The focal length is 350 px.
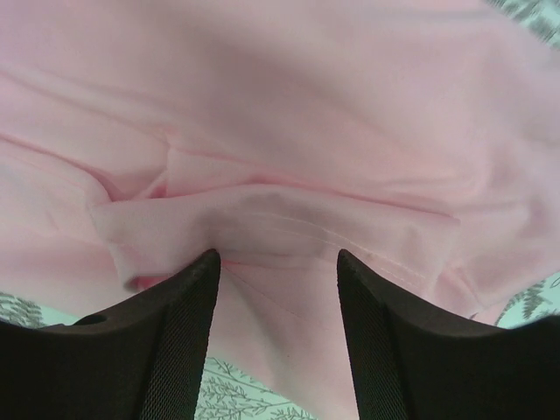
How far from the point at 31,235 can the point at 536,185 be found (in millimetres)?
263

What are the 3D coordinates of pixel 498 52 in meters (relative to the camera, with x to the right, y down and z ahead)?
(0.100, -0.074, 0.156)

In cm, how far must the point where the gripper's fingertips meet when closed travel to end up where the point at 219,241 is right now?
3.5

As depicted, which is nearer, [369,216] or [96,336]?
[96,336]

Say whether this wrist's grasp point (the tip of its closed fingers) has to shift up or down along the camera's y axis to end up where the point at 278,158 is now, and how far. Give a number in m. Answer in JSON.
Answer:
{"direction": "up", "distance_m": 0.046}

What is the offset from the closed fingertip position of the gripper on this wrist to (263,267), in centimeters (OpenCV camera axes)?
(-0.7, 0.9, 3.1)

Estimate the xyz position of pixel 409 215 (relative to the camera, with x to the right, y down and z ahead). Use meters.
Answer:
(0.064, 0.001, 0.171)

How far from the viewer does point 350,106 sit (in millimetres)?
161

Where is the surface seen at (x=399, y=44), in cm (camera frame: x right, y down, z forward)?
(5.3, -7.6, 15.2)

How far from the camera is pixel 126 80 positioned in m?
0.151

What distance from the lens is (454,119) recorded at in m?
0.165

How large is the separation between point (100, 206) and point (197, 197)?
0.047 m

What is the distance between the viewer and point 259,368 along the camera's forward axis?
0.646 ft

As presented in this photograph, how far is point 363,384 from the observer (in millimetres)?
103

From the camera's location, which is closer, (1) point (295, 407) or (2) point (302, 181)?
(2) point (302, 181)

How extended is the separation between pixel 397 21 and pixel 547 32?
0.070 metres

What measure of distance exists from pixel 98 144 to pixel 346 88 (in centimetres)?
11.9

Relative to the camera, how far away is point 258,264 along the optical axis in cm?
17.9

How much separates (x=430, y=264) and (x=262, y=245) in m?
0.088

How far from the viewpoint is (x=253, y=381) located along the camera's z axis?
211 millimetres

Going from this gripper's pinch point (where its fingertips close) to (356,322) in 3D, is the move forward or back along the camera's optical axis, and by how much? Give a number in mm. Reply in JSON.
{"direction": "back", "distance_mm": 38}

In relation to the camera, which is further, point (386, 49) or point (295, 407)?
point (295, 407)

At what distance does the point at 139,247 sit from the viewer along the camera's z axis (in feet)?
0.536

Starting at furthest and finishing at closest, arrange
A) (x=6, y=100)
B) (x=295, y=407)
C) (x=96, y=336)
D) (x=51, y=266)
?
(x=295, y=407)
(x=51, y=266)
(x=6, y=100)
(x=96, y=336)

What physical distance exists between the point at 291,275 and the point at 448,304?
0.300 feet

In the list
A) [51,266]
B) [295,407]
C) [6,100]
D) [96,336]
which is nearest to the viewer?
[96,336]

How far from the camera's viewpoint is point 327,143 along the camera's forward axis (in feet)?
0.543
